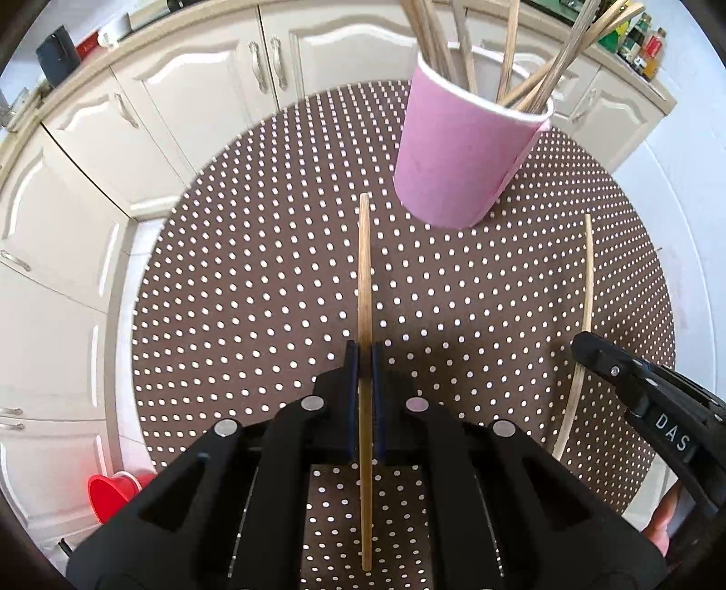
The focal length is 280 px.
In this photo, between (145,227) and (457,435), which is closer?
(457,435)

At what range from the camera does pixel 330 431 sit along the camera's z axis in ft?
0.230

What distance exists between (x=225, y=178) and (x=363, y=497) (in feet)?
0.822

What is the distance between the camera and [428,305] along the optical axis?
0.179 m

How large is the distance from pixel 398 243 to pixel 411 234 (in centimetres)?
1.2

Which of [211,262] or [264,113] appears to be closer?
[211,262]

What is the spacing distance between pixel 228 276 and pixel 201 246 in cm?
3.8

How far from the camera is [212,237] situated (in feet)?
0.623

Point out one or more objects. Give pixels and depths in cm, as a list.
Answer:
- pink cup (458, 150): 12.9 cm
- darker wooden chopstick (364, 291): 13.7 cm

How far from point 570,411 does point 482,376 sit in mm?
73

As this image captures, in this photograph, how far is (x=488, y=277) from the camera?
18.9 centimetres

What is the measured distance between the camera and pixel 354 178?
0.210 meters

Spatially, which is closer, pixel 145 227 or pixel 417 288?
pixel 417 288

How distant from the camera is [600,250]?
0.662 feet

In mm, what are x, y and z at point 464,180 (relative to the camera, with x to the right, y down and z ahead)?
(58, -58, 148)

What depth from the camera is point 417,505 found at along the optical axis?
0.134 meters

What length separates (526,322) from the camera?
6.96 inches

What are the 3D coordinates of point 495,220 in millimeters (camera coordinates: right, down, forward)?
(104, -48, 203)
